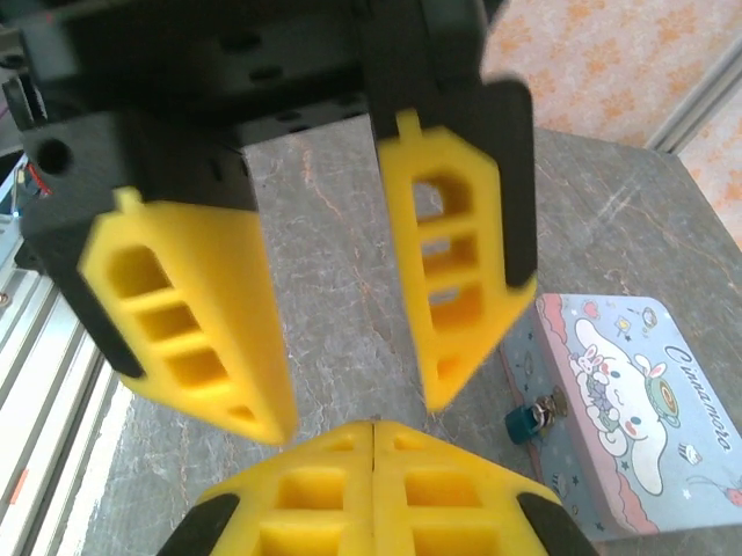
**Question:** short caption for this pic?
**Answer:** Yellow gripper fingers near a padlocked Cinnamoroll box

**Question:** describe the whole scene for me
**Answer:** Yellow gripper fingers on black mounts fill much of the view over a grey marble-look surface. At right is a pastel Cinnamoroll box with a small teal padlock on its front. Metal rails run along the left, and a peach floral-patterned surface shows at the top right.

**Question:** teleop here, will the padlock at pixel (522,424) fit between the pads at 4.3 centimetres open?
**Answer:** yes

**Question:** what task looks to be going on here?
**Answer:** Unclear, maybe handling or unlocking the box

